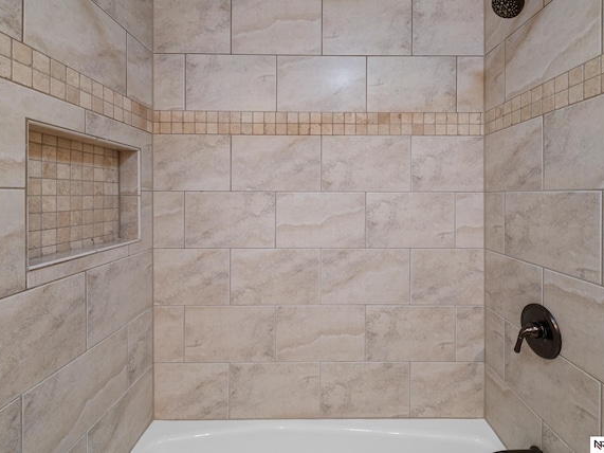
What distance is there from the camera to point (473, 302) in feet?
5.63

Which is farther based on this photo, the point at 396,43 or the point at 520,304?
the point at 396,43

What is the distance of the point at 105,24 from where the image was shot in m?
1.35

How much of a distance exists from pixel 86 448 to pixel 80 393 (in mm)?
204

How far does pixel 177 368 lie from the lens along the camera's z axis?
1751 mm

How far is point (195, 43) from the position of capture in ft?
5.65

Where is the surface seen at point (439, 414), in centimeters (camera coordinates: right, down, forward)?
(64, 88, 173)

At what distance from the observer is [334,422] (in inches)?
67.7

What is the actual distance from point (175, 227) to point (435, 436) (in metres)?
1.50

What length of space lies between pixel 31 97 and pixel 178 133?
743mm

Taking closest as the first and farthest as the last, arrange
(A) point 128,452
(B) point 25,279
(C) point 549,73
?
(B) point 25,279, (C) point 549,73, (A) point 128,452

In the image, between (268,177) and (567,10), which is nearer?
(567,10)

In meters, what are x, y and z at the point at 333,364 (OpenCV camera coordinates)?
(0.15, 0.64, 1.73)

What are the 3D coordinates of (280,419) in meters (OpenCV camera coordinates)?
(-0.10, 0.89, 1.74)

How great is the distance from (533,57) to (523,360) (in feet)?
3.64

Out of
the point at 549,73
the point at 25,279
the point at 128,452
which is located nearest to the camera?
the point at 25,279

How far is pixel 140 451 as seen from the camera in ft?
5.23

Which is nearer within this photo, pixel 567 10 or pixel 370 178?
pixel 567 10

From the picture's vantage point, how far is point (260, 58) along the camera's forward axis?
1716 millimetres

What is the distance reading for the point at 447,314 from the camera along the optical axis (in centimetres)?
172

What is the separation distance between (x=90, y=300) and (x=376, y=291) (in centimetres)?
114

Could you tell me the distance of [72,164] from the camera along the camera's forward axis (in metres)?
1.29

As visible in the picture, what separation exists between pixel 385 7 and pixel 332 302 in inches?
53.8
